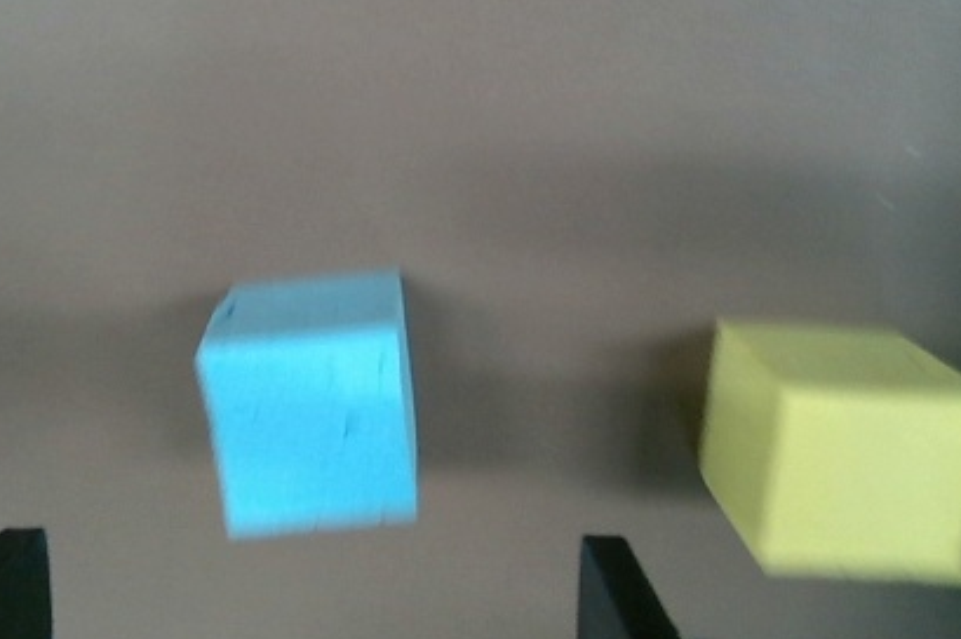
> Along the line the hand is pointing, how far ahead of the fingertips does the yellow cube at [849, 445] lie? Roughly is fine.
4 in.
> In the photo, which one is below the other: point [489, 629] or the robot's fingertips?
Point [489, 629].
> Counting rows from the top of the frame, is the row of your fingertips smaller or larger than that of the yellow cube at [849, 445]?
Larger.
